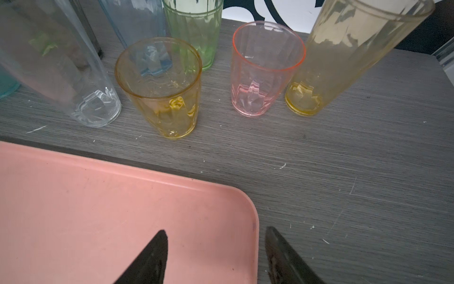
Q1. Lateral shift needed to align the end effector with the short pink tumbler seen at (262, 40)?
a. right 6.3 centimeters b. left 6.3 centimeters
A1. a

Q2. Distance the end effector must still advance to draw level with the short pink tumbler?
a. 60.0 centimeters b. 27.3 centimeters c. 18.4 centimeters d. 40.5 centimeters
A2. c

Q3. Would you say the pink tray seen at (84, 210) is less than 8 centimeters from the gripper's fingertips?
a. No b. Yes
A3. a

